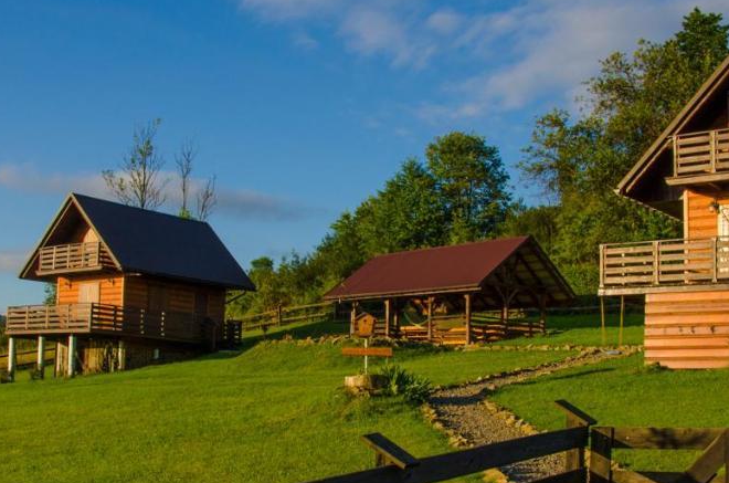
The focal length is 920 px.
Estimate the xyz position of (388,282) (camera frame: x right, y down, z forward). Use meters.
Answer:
(1.05, 1.87, 41.76)

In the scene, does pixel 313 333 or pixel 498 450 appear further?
pixel 313 333

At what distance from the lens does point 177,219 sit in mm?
45681

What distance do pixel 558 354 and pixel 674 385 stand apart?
9.05m

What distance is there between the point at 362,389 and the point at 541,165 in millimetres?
36926

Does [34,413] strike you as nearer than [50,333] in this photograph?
Yes

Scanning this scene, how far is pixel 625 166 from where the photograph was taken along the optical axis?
50.4 meters

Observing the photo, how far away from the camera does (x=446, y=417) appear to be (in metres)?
18.0

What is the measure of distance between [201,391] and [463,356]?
31.4 feet

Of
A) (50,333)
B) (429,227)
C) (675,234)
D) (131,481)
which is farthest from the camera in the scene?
(429,227)

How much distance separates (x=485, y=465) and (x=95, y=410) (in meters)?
18.7

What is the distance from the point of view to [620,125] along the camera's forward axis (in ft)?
166

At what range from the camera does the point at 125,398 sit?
25.3 meters

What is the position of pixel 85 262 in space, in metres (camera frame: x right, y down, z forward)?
(-12.59, 0.96, 41.05)

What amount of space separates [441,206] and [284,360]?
3781 cm

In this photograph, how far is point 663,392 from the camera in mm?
19550

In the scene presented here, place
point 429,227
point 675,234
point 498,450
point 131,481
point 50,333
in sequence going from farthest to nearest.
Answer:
1. point 429,227
2. point 675,234
3. point 50,333
4. point 131,481
5. point 498,450

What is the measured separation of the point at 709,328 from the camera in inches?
930

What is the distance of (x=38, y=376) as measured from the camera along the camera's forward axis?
127 ft

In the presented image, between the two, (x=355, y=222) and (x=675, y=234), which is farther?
(x=355, y=222)

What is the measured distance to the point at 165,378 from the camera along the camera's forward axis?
101 ft

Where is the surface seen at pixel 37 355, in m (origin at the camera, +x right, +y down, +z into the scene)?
(-16.30, 5.66, 44.95)

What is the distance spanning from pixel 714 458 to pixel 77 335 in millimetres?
35671
